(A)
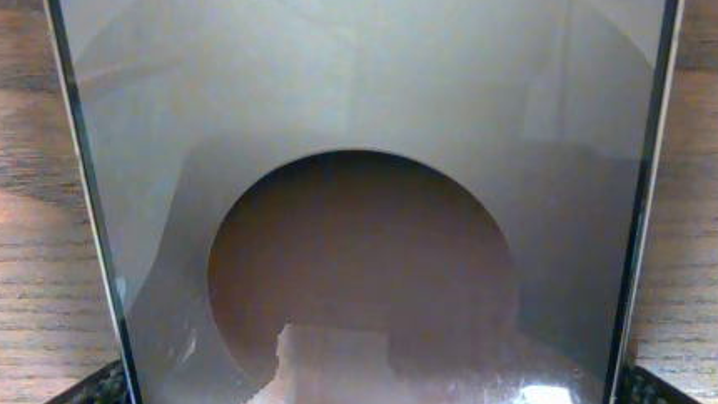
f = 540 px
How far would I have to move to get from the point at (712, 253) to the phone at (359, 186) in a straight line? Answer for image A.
2.2 inches.
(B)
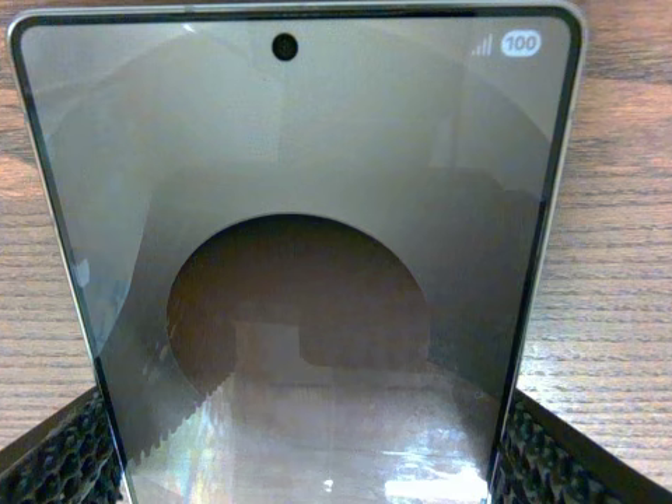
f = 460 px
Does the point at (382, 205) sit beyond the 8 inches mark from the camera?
No.
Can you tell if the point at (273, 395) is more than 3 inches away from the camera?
Yes.
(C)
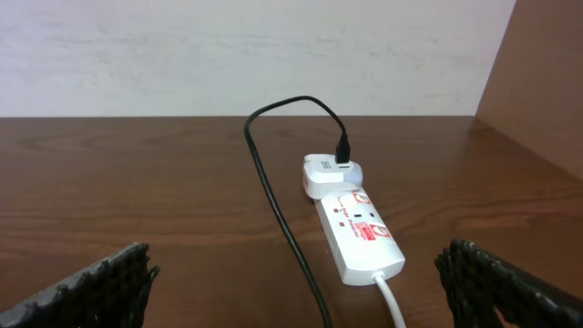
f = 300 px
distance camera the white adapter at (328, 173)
13.5 inches.
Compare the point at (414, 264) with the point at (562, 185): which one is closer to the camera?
The point at (414, 264).
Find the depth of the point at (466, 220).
14.5 inches.
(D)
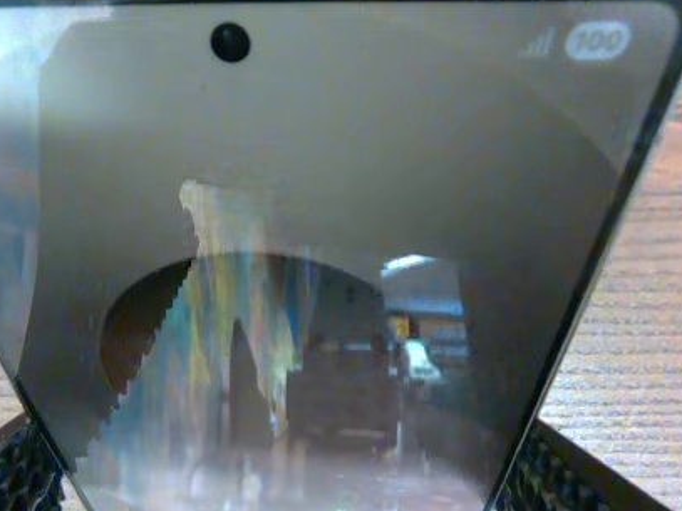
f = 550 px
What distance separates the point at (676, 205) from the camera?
4.9 inches.
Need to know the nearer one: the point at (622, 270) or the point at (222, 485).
The point at (222, 485).
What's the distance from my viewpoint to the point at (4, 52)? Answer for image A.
3.2 inches.
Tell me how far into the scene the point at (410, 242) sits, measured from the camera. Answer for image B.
3.4 inches.
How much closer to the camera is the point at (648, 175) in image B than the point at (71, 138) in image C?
16.1 inches.
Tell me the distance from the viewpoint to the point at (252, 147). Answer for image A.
2.9 inches.
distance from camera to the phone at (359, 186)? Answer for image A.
2.9 inches.
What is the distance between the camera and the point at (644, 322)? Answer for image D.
5.2 inches.
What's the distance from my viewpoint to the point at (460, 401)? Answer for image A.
3.4 inches.
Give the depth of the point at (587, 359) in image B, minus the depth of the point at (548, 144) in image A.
1.4 inches.
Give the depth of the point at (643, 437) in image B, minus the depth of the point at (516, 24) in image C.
-18.5 inches.
